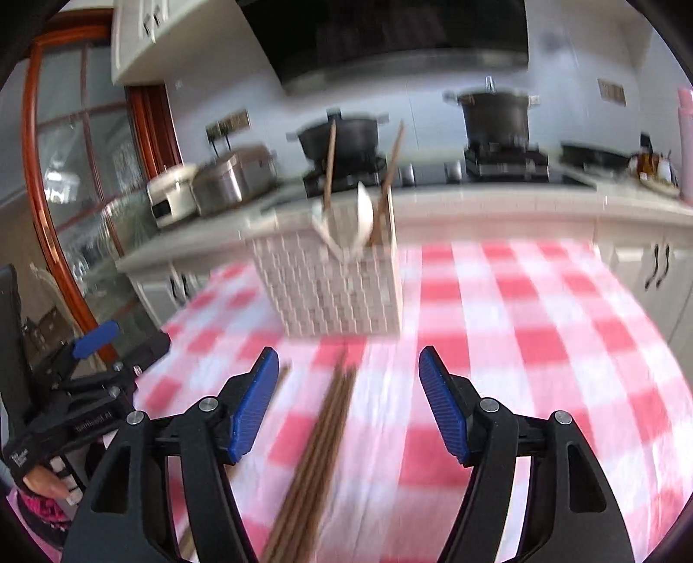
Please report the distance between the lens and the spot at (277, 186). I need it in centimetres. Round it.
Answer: 102 cm
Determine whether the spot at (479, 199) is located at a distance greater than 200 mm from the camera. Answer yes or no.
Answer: yes
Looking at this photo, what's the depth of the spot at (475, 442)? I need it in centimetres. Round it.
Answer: 6 cm
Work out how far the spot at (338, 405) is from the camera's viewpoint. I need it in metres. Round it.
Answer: 0.23 m
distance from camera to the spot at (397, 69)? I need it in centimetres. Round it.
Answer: 69 cm
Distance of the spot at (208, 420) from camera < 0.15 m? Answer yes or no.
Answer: yes
